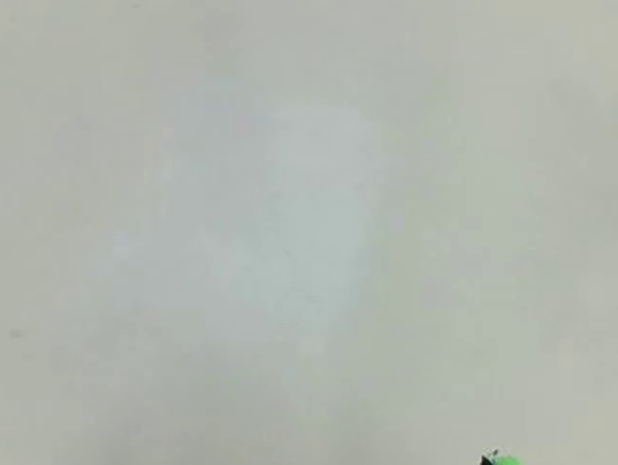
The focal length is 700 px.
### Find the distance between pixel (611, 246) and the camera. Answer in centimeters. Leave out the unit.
33.0

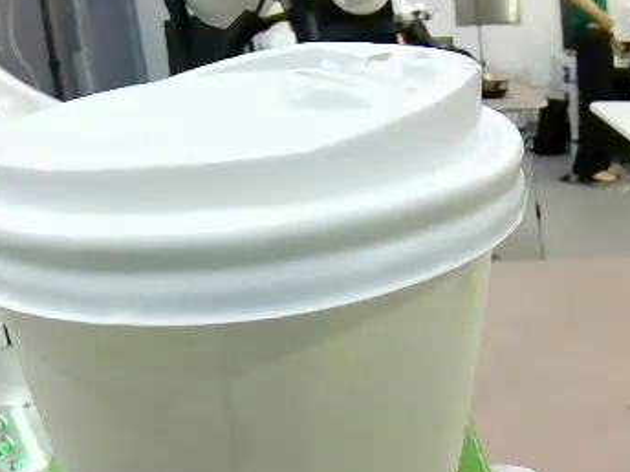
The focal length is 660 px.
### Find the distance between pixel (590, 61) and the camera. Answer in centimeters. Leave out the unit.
369.0

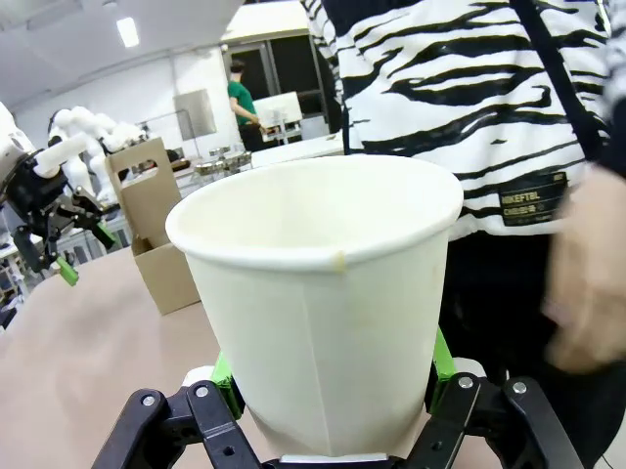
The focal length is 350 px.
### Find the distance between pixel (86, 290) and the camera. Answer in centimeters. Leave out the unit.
59.2

